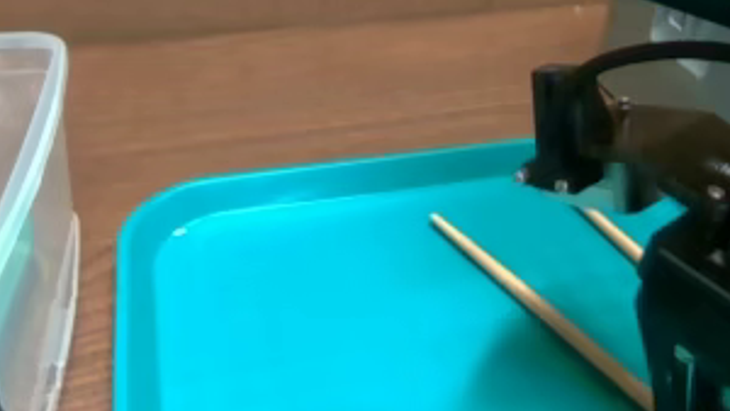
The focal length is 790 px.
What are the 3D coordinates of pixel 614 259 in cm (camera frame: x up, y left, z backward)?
(-2.6, -12.3, -38.8)

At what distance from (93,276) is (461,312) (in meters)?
0.172

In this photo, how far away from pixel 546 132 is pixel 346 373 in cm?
12.9

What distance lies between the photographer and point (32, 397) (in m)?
0.286

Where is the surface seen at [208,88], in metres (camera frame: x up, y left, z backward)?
(0.080, 0.106, -0.534)

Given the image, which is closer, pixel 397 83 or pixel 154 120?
pixel 154 120

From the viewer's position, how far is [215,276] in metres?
0.375

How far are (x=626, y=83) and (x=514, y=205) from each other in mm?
131

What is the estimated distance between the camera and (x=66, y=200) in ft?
1.144

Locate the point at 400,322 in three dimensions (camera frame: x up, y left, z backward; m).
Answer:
(-0.050, -0.016, -0.352)

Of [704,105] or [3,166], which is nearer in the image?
[3,166]

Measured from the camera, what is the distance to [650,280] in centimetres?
22.5

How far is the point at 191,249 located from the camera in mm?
391

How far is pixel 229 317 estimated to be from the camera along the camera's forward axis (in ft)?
1.158

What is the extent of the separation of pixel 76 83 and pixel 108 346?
25.6cm

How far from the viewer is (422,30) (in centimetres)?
62.2

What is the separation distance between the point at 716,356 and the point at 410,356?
0.467ft

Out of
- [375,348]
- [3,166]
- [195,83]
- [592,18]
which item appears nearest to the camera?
[375,348]

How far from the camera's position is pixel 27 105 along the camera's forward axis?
352mm

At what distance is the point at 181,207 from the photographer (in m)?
0.402

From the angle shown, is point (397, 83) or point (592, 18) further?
point (592, 18)

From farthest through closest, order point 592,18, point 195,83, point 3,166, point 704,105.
1. point 592,18
2. point 195,83
3. point 704,105
4. point 3,166
